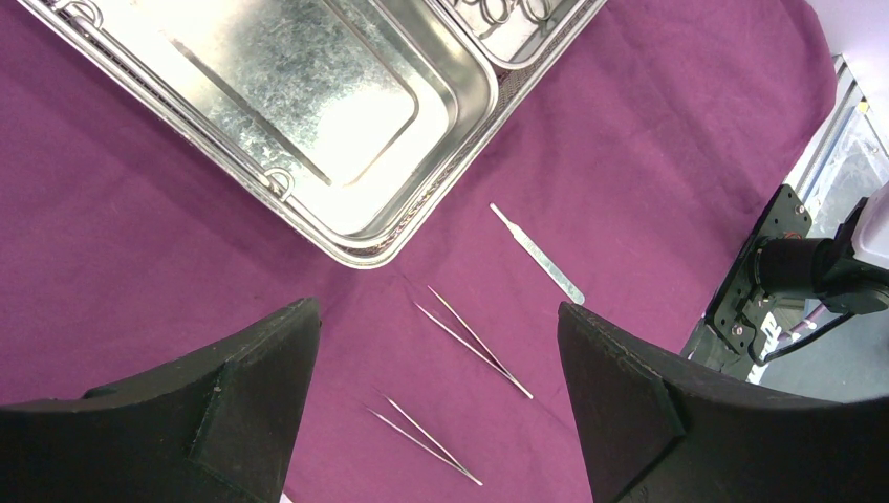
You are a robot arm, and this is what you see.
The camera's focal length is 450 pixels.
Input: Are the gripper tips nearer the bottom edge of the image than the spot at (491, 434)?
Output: No.
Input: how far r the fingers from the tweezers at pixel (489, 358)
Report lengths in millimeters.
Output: 225 mm.
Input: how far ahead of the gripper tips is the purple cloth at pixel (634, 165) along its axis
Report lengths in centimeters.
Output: 25.6 cm.
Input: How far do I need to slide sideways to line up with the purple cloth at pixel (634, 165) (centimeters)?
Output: Right by 18.2 cm.
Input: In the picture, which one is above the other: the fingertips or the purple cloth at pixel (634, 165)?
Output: The purple cloth at pixel (634, 165).
